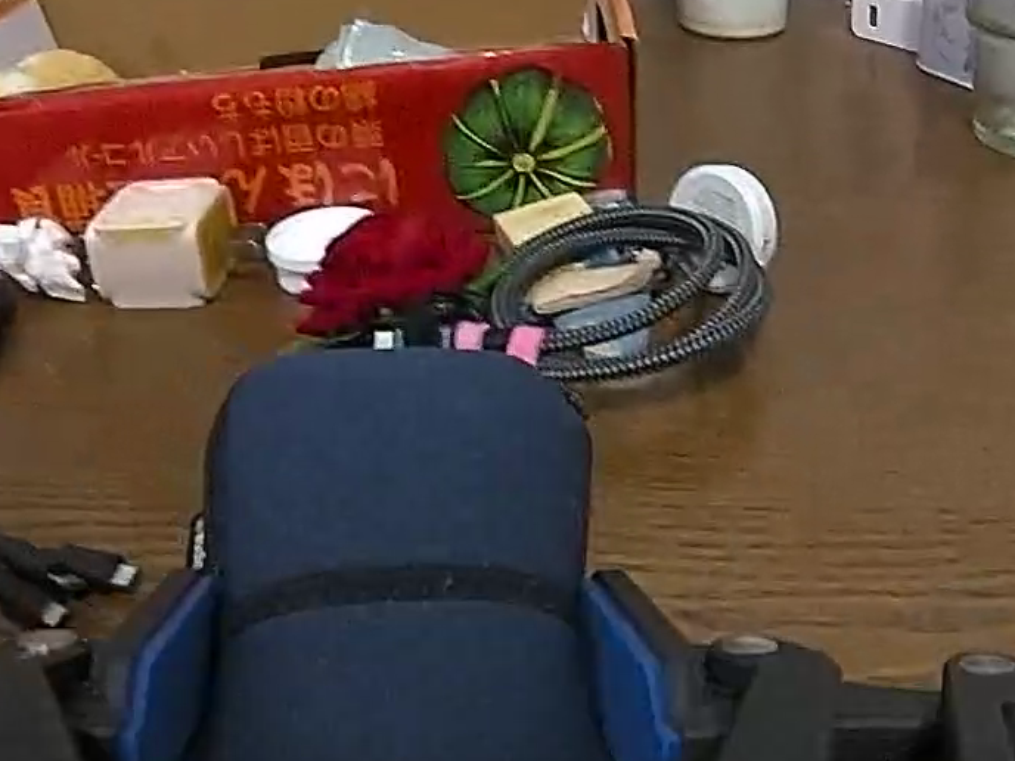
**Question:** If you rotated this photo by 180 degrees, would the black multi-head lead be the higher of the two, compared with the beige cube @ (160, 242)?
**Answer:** Yes.

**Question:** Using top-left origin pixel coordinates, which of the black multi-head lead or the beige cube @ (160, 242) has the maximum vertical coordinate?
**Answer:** The black multi-head lead.

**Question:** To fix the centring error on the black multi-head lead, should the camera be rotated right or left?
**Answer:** Left.

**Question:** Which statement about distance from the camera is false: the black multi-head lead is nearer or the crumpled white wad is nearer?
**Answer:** The crumpled white wad is nearer.

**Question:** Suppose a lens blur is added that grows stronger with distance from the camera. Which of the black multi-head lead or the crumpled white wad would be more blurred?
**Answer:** The crumpled white wad.

